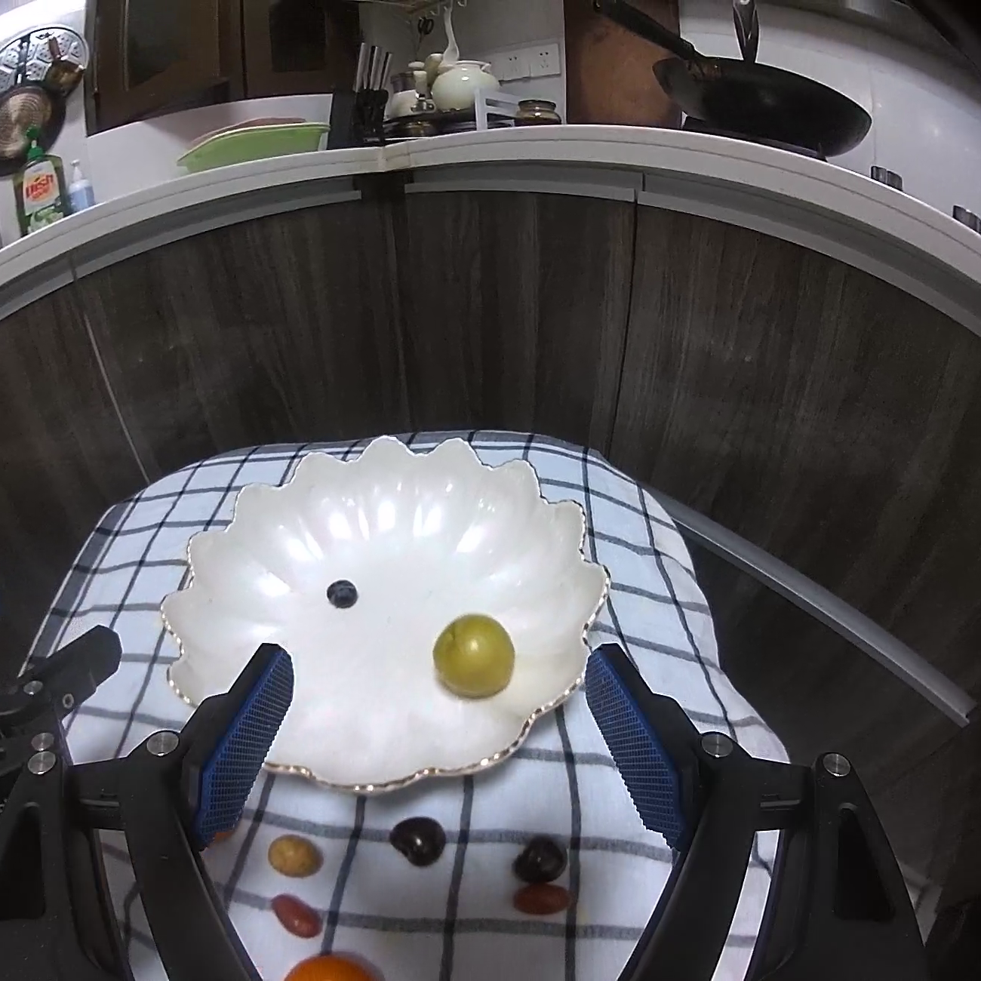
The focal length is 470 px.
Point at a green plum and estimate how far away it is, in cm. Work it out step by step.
Pixel: (473, 654)
Endpoints: (432, 657), (515, 657)
Span in the image = 515 − 432 = 83 px
Actual span ≈ 4.7 cm
Depth = focal length × actual span / span in the image = 470 × 4.7 / 83 = 26.6 cm
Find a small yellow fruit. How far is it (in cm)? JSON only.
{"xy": [295, 856], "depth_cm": 18.5}
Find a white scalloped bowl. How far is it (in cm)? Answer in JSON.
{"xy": [386, 490], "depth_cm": 38.3}
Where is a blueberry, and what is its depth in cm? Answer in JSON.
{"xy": [342, 593], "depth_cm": 33.0}
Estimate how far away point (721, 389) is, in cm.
37.0
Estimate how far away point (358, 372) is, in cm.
68.8
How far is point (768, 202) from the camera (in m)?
0.238
